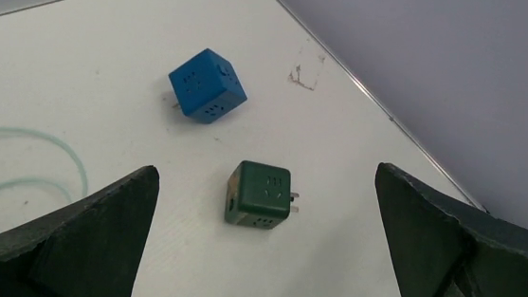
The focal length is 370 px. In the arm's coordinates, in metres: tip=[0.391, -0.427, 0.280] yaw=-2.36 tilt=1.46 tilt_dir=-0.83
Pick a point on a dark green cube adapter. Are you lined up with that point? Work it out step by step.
Dark green cube adapter: pixel (260, 196)
Going straight down, the gripper lands at: (169, 285)
Gap right in the image: about 0.070 m
Gap up in the image: about 0.079 m
Image right, in the arm's axes = (cos(yaw), sin(yaw)) = (cos(-2.36), sin(-2.36)) = (-0.710, -0.704)
Image up, in the arm's axes = (-sin(yaw), cos(yaw)) = (0.704, -0.710)
Move = gap right * image right + gap up * image up = 0.070 * (-0.710, -0.704) + 0.079 * (0.704, -0.710) = (0.006, -0.105) m
New position = tip + move = (0.391, -0.427) + (0.006, -0.105) = (0.397, -0.532) m
Length of the move = sqrt(0.006^2 + (-0.105)^2) = 0.105 m
Lined up (within 0.02 m)? 0.105 >= 0.02, so no
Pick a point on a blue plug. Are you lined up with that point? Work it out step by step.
Blue plug: pixel (208, 87)
Going straight down, the gripper lands at: (169, 285)
Gap right in the image: about 0.000 m
Gap up in the image: about 0.190 m
Image right, in the arm's axes = (cos(yaw), sin(yaw)) = (cos(-2.36), sin(-2.36)) = (-0.710, -0.704)
Image up, in the arm's axes = (-sin(yaw), cos(yaw)) = (0.704, -0.710)
Move = gap right * image right + gap up * image up = 0.000 * (-0.710, -0.704) + 0.190 * (0.704, -0.710) = (0.134, -0.135) m
New position = tip + move = (0.391, -0.427) + (0.134, -0.135) = (0.525, -0.562) m
Length of the move = sqrt(0.134^2 + (-0.135)^2) = 0.190 m
Lined up (within 0.02 m)? 0.190 >= 0.02, so no
